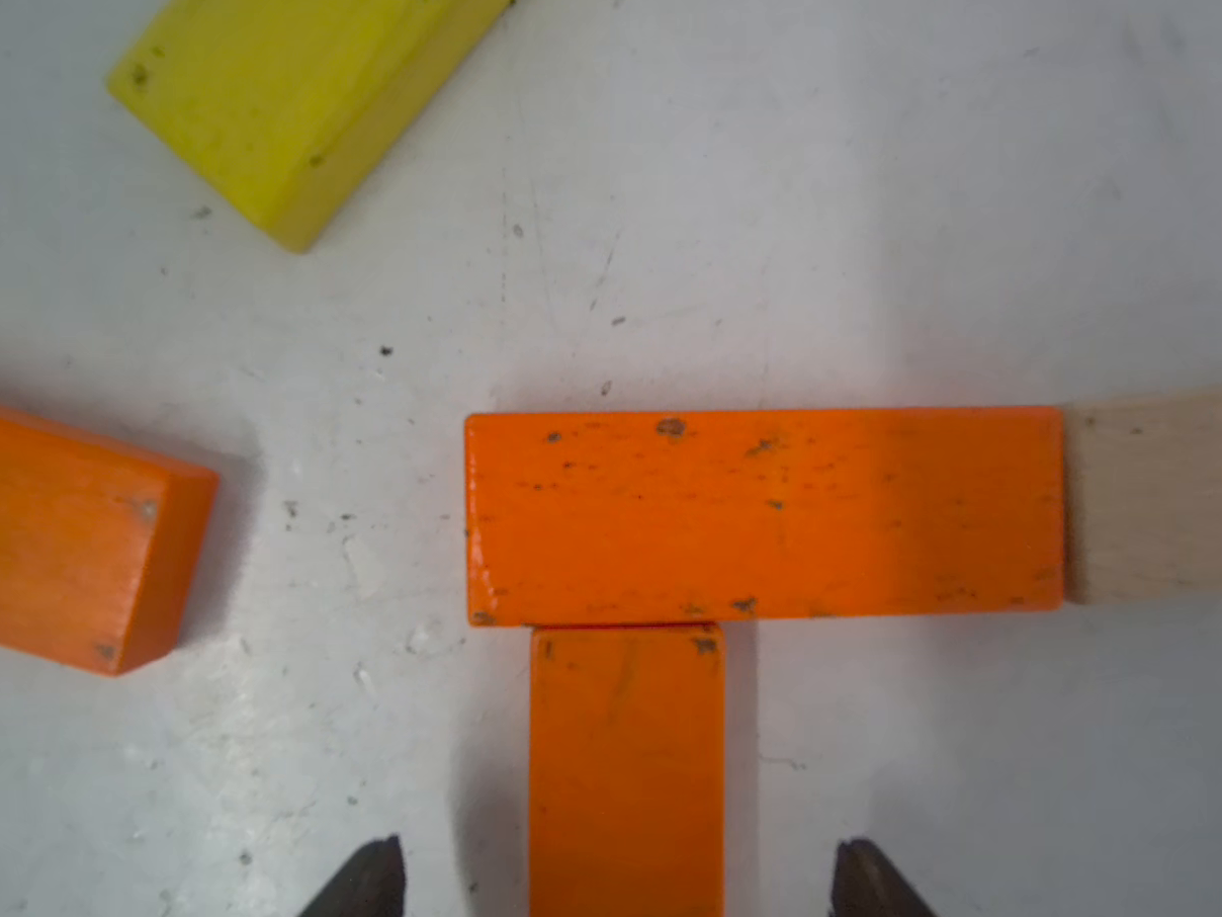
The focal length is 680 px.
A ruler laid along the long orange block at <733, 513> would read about 9 cm.
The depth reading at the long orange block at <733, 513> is 10 cm.
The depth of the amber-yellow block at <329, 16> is 9 cm.
